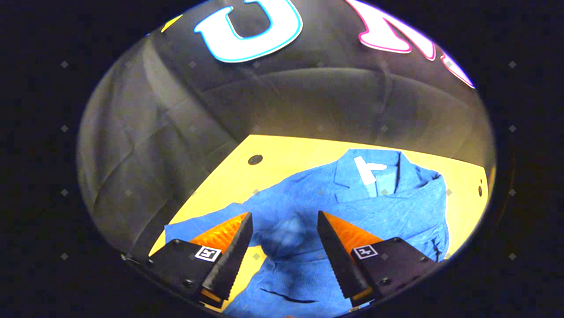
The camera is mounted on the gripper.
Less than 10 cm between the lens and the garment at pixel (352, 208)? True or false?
false
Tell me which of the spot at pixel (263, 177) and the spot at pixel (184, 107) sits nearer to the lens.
the spot at pixel (263, 177)
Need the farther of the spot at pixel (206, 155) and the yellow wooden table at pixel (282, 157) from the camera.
the spot at pixel (206, 155)
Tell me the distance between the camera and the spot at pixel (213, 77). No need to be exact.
about 36 cm
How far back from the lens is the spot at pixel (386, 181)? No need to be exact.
about 26 cm
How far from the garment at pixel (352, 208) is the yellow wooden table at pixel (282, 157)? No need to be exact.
about 27 cm
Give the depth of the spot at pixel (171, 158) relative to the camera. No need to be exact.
about 60 cm
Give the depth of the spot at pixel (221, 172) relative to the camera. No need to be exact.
about 45 cm
